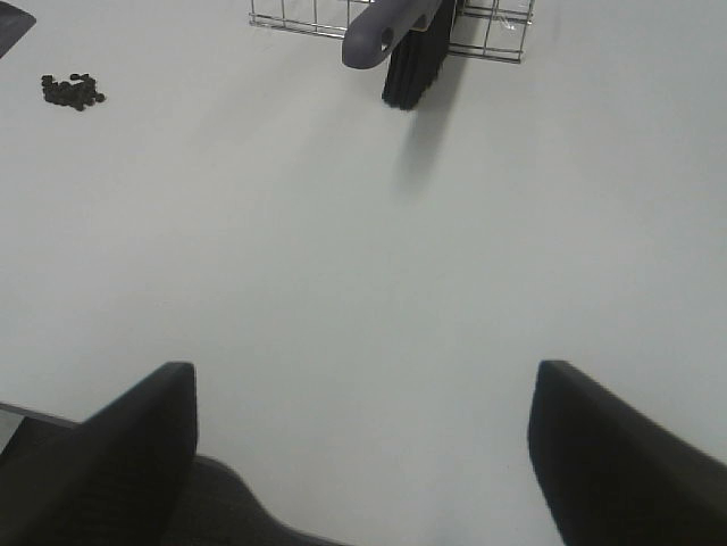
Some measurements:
From the end effector fingertips to the brush handle it is 11.9 inches.
